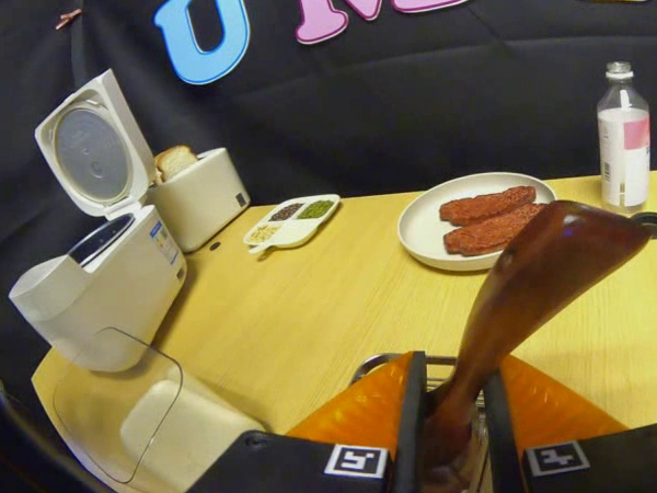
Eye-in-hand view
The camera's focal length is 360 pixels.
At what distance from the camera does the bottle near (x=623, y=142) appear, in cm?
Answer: Approximately 24.0cm.
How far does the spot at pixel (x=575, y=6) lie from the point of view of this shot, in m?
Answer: 0.311m from the camera.
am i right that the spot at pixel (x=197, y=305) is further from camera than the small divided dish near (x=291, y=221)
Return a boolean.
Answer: False
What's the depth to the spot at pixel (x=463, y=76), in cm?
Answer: 48.5cm, roughly.
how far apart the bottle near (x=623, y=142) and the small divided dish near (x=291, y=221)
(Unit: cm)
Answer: Roughly 52.3cm in a straight line.
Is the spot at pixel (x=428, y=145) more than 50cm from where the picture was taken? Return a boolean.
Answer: True
